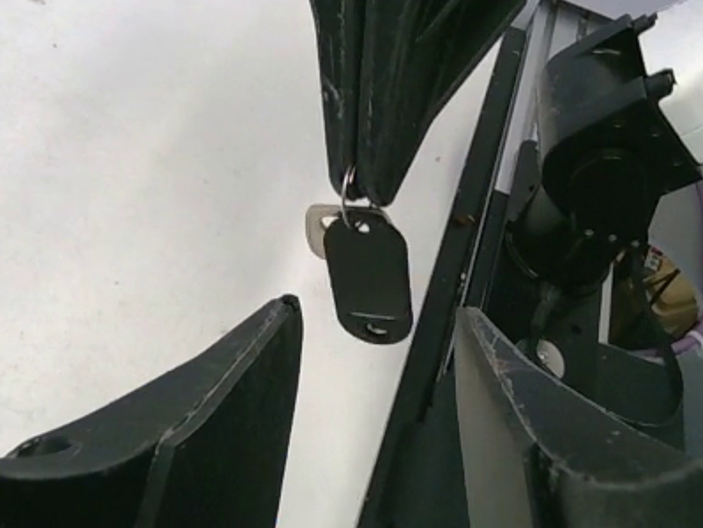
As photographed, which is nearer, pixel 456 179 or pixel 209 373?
pixel 209 373

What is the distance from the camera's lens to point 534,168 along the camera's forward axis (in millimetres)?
470

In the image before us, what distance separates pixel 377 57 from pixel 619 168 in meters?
0.199

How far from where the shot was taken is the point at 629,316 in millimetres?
425

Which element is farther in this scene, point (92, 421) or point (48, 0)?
point (48, 0)

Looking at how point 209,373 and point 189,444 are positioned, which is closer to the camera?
point 189,444

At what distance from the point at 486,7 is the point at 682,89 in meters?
0.152

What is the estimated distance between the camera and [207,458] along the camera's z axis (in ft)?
0.282

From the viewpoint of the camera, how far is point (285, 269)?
39.2 centimetres

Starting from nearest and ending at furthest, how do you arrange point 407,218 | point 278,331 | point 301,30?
point 278,331
point 407,218
point 301,30

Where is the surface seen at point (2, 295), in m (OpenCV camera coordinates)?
(-0.171, 0.015, 0.352)

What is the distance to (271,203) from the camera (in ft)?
1.371

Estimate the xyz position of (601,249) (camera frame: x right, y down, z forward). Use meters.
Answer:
(0.139, -0.008, 0.376)

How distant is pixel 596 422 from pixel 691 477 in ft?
0.164

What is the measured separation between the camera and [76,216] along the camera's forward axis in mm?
387

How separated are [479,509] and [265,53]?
44.5 centimetres

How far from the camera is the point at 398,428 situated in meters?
0.354

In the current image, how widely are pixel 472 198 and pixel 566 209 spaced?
107 millimetres

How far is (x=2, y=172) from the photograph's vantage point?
0.394 m

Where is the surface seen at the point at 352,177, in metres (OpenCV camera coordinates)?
(0.000, -0.021, 0.167)

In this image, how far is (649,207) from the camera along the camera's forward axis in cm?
33.1

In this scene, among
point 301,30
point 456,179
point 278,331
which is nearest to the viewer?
point 278,331

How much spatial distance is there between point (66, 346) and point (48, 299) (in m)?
0.029
